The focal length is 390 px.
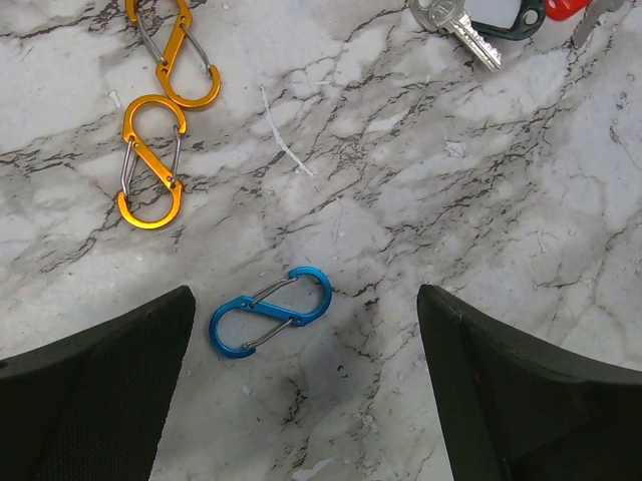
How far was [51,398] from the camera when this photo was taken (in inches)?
2.76

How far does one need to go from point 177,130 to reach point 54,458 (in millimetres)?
112

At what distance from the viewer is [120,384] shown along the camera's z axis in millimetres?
94

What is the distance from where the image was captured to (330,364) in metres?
0.166

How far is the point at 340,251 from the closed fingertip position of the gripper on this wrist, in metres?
0.029

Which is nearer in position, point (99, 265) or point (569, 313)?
point (99, 265)

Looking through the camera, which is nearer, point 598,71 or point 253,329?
point 253,329

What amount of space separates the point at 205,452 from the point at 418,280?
4.46 inches

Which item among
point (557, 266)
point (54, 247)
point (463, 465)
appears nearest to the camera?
point (463, 465)

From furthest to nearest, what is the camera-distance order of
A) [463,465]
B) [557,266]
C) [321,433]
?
[557,266] > [321,433] > [463,465]

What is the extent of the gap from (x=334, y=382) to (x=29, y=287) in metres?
0.121

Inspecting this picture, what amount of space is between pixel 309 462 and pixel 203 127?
144 mm

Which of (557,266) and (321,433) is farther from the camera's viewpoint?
(557,266)

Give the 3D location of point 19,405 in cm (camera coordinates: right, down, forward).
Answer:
(-4.9, 2.6, 6.3)

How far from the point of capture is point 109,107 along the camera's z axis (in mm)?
148

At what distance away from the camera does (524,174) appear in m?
0.195

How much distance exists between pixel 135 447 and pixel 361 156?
13.4 cm

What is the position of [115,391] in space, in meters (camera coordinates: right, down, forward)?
(-0.049, 0.034, 0.092)

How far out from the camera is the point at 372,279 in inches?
6.78

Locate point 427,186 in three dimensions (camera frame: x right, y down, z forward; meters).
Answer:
(0.048, -0.027, 0.181)

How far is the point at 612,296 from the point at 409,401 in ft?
0.416

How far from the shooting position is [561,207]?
0.657ft

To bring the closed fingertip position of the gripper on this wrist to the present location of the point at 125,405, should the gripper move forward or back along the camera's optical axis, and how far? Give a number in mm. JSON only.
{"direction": "back", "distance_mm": 53}

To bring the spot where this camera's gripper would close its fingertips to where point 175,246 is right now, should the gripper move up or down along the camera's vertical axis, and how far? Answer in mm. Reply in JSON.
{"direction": "up", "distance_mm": 18}

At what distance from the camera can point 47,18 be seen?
0.144m

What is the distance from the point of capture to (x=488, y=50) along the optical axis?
0.598 feet

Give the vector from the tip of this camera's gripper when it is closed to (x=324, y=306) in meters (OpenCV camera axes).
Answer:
(0.007, 0.006, 0.013)
